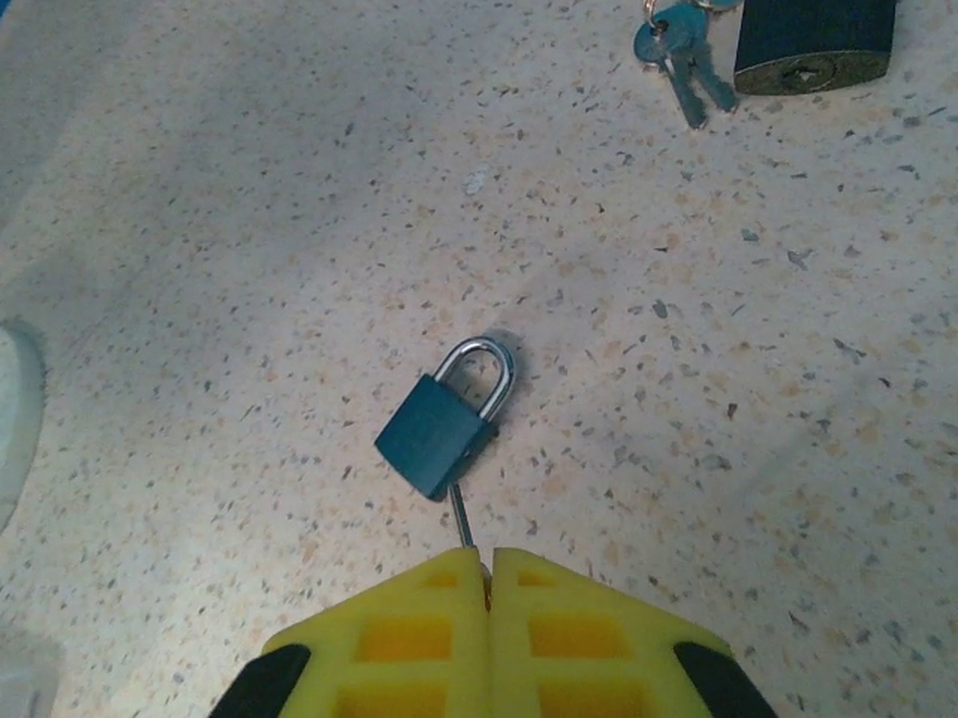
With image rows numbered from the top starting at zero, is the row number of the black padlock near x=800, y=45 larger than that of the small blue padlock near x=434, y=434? no
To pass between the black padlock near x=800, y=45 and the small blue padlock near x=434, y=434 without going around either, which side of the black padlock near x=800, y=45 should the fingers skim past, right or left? left
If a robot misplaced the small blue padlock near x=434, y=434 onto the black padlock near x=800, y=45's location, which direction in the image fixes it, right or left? left
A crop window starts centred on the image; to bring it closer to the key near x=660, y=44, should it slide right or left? right
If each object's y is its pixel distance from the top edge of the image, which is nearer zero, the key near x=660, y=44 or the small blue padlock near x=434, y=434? the key
